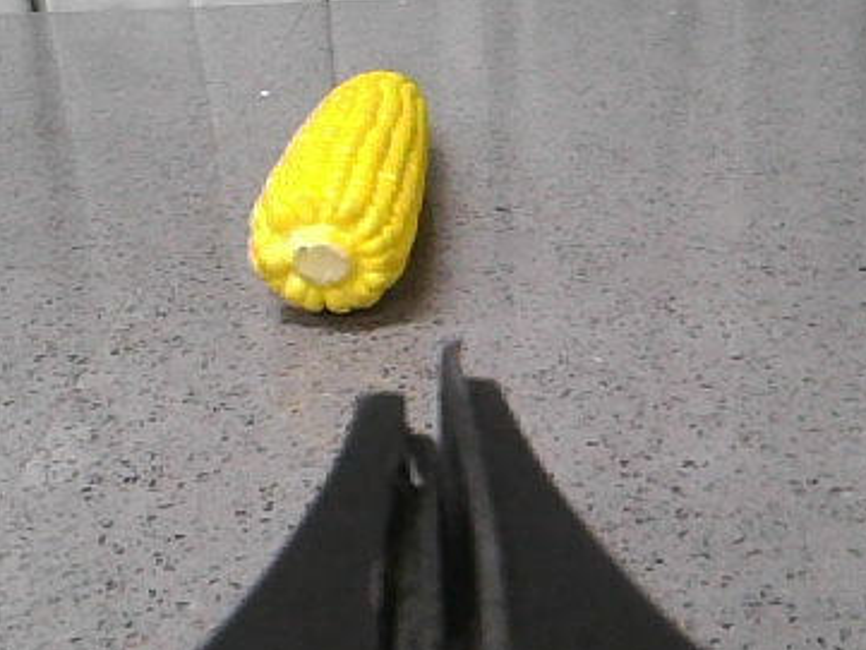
How far am I from the corn near (334,214), measured at the fingertips?
=> About 23.6 cm.
